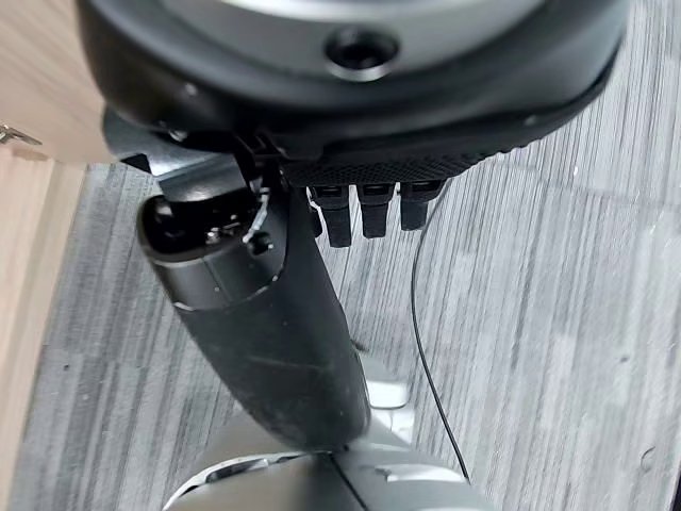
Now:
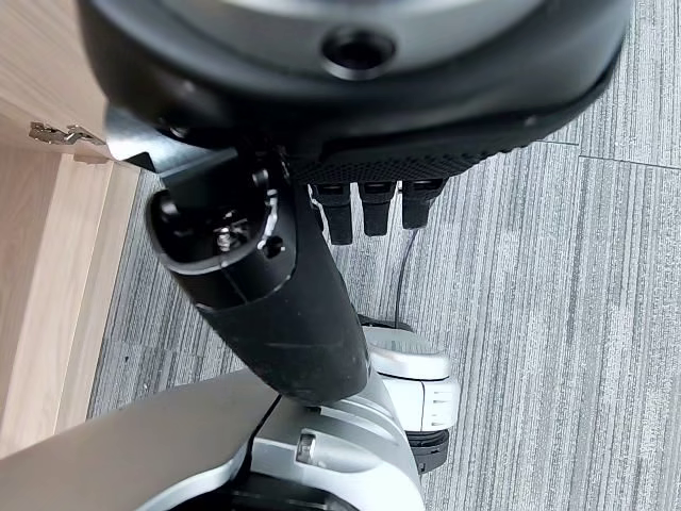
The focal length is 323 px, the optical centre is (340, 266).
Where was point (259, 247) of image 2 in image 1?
moved
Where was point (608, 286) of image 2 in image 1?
[554, 315]
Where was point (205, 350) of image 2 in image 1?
[150, 363]
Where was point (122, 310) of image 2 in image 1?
[63, 316]
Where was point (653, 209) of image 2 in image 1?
[605, 240]
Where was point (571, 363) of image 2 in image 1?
[513, 388]
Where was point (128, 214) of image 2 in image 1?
[71, 214]
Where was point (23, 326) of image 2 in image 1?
out of view
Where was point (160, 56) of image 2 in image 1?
on the gripper
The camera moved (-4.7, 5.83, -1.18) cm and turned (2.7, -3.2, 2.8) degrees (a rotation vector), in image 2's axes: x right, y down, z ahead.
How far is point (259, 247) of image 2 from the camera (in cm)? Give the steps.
Match in image 1: it moved, so can't triangulate
Depth ≈ 5.6 cm
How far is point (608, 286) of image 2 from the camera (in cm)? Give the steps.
Match in image 1: (554, 315)
Lens distortion: small
Corrected for the turn = (554, 315) rotated by (-2.7, 3.2, -2.8) degrees = (585, 321)
Disparity in y = 321 - 286 = 35 px
Pixels from centre = 321 - 266 = 55 px
Depth = (focal length * move down - pixels from centre * move ahead) / disparity = (323 * 5.83 - 55 * (-1.18)) / 35 = (1883.09 - (-64.9)) / 35 = 1947.99 / 35 = 55.7 cm
